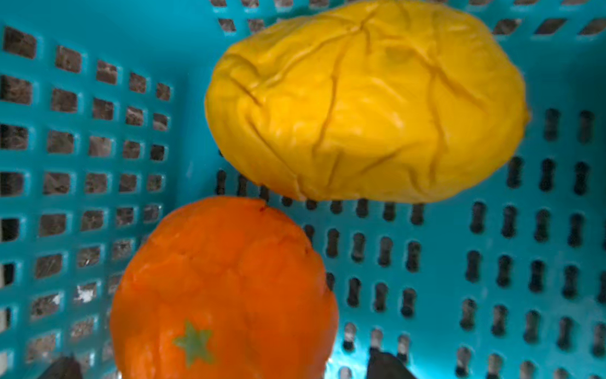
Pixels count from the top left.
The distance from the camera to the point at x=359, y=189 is 9.7 cm.
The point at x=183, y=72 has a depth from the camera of 13.4 cm.
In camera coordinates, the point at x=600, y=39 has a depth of 12.1 cm.
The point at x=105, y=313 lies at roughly 11.5 cm from the camera.
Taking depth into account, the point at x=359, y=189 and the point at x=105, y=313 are 9.0 cm apart.
